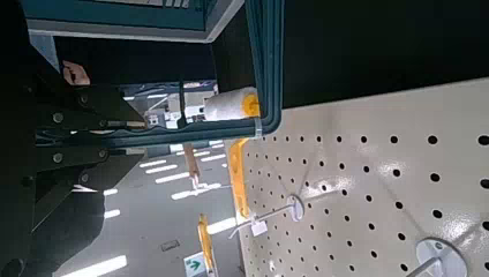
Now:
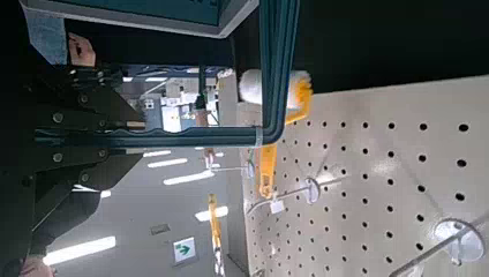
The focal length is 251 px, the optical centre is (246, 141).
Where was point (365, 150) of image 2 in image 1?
[341, 165]
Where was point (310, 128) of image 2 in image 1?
[289, 144]
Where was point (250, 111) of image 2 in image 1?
hidden
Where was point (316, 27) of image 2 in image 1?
[287, 39]
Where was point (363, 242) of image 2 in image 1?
[350, 263]
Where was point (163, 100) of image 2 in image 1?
[166, 115]
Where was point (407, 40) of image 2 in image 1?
[372, 49]
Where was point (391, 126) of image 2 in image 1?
[363, 139]
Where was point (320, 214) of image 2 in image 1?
[306, 232]
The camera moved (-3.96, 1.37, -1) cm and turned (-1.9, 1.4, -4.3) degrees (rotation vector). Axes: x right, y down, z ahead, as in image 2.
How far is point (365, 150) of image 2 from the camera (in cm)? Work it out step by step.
In image 1: (341, 165)
Lens distortion: small
Without the rotation = (341, 165) rotated by (1.9, -1.4, 4.3) degrees = (332, 163)
Shift in x = 332 − 365 = -33 px
Pixels from centre = 332 − 246 = 86 px
Depth = (focal length × move right − pixels from centre × move ahead) / shift = (251 × (-3.96) − 86 × (-1)) / (-33) = (-993.96 − (-86)) / (-33) = -907.96 / (-33) = 27.5 cm
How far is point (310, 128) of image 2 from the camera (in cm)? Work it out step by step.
In image 1: (289, 144)
Lens distortion: small
Without the rotation = (289, 144) rotated by (1.9, -1.4, 4.3) degrees = (283, 139)
Shift in x = 283 − 310 = -27 px
Pixels from centre = 283 − 246 = 37 px
Depth = (focal length × move right − pixels from centre × move ahead) / shift = (251 × (-3.96) − 37 × (-1)) / (-27) = (-993.96 − (-37)) / (-27) = -956.96 / (-27) = 35.4 cm
